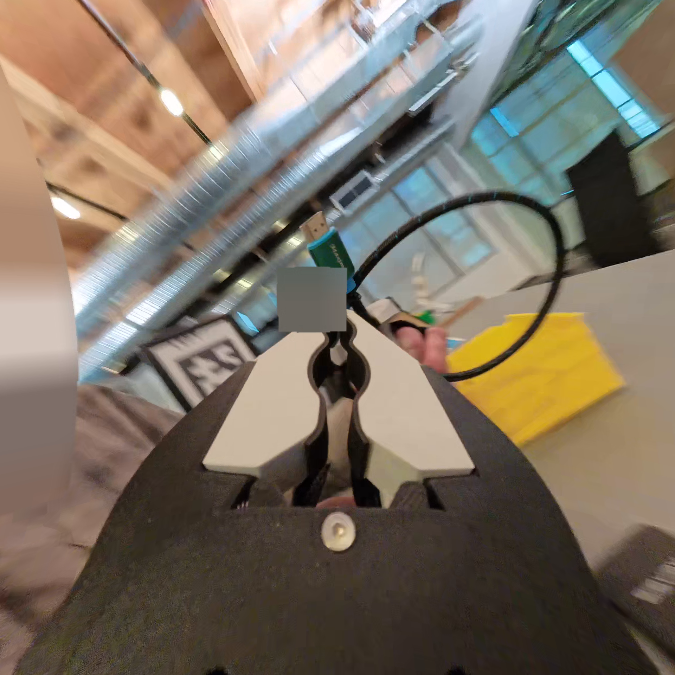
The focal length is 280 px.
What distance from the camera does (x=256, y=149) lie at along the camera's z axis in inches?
100.13

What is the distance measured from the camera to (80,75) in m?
1.935

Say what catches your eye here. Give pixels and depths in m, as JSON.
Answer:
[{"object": "black box", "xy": [639, 595], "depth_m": 0.169}, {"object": "yellow bin", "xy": [529, 376], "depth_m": 0.354}]

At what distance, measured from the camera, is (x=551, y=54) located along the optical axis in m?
4.350

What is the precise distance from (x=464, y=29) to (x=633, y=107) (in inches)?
129.83

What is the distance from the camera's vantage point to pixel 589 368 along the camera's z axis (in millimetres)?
345

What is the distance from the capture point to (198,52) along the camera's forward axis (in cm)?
221.5

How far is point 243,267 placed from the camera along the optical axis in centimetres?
486.3

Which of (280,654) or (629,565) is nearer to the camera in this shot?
(280,654)

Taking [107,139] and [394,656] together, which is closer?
[394,656]

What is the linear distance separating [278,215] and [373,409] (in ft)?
12.271

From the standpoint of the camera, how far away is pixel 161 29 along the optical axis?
6.472 feet

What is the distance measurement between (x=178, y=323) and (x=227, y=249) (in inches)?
82.87

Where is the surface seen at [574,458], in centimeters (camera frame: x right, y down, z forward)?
(25.2, 12.8, 30.0)

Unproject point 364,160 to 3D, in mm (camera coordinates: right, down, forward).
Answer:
(437, -2876, 4601)

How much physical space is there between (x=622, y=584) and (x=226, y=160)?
10.116ft

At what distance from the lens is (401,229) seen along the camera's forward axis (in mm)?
150

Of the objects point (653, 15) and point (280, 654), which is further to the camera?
point (653, 15)
